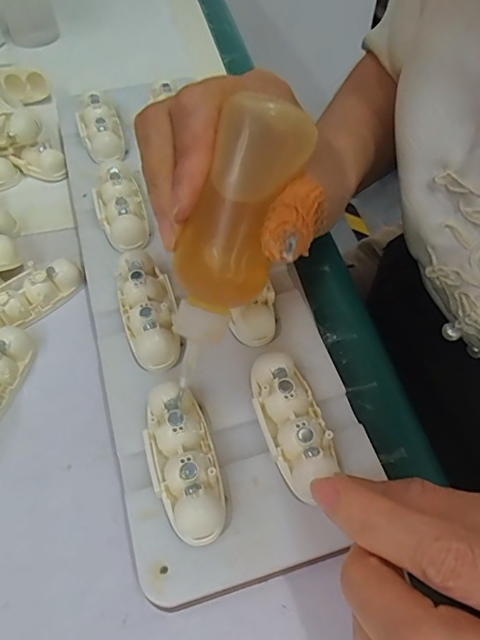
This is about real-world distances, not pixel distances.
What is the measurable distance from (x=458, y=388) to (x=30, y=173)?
1.050 ft

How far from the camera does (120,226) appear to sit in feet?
0.85

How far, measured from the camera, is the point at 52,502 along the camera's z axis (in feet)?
0.69

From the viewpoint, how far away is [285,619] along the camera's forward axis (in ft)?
0.61

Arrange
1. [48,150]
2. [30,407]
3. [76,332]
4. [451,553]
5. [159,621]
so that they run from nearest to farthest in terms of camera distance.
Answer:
[451,553]
[159,621]
[30,407]
[76,332]
[48,150]

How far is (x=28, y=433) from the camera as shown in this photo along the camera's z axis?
0.23m

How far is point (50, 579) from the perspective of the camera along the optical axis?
7.59 inches

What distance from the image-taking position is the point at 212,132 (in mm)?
175

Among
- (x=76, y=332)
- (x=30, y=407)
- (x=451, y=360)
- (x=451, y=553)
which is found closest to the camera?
(x=451, y=553)

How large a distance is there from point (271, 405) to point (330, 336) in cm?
6.8

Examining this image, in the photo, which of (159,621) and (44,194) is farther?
(44,194)

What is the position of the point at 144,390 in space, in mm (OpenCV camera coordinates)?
(-41, 31, 218)

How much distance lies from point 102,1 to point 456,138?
397 millimetres

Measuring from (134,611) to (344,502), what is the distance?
0.10 m

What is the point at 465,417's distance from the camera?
1.108ft

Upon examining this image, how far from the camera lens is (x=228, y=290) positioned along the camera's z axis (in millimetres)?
178

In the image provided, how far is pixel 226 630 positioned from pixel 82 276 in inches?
7.13

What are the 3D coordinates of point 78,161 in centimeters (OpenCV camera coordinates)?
(-9.7, -9.5, 30.2)

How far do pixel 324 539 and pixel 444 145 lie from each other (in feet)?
0.65

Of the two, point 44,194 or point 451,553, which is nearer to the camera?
point 451,553

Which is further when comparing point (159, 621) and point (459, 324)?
point (459, 324)

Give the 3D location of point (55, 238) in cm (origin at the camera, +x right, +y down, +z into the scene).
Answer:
(-10.9, -4.8, 29.7)

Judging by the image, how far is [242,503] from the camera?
19.1 cm
